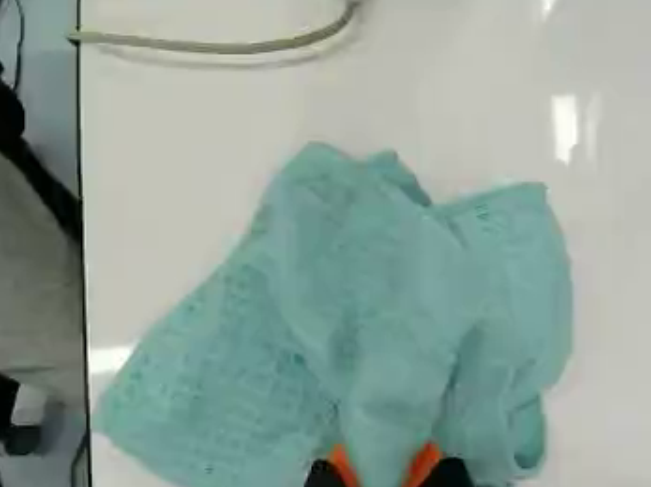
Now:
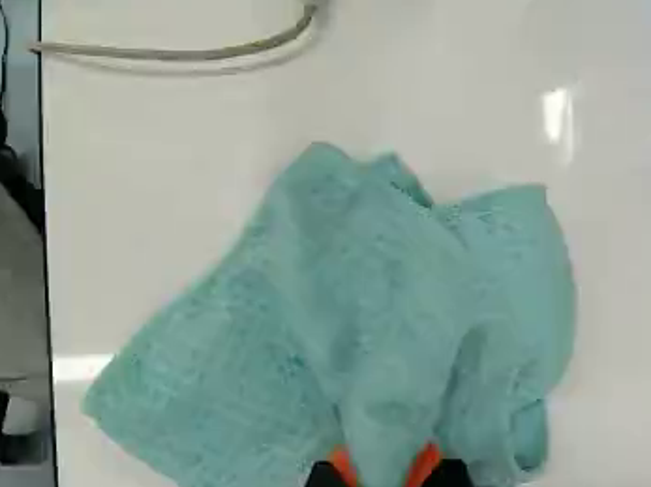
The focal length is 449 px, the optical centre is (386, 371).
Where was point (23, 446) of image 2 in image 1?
[33, 437]
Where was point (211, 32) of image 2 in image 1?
[250, 26]
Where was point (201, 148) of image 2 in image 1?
[240, 142]
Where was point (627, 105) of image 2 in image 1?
out of view
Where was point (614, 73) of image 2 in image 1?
out of view
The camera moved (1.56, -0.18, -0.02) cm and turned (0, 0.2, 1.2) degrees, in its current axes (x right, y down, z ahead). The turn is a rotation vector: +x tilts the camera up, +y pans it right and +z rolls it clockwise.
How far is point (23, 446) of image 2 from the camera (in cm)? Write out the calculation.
Same point in image 1: (33, 437)
Lens distortion: small
Corrected for the turn = (33, 437) rotated by (0, -0.2, -1.2) degrees = (32, 445)
Parallax in x = 32 − 23 = 9 px, too small to triangulate
Depth by eye ≈ 93.5 cm
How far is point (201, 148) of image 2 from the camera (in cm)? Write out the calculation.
Same point in image 1: (240, 142)
Lens distortion: small
Corrected for the turn = (240, 142) rotated by (0, -0.2, -1.2) degrees = (233, 145)
Parallax in x = 233 − 201 = 32 px
Pixels from centre = 233 − 386 = -153 px
Depth = (focal length × move right − pixels from centre × move ahead) / parallax = (449 × 1.56 − (-153) × (-0.02)) / 32 = (700.44 − 3.06) / 32 = 697.38 / 32 = 21.8 cm
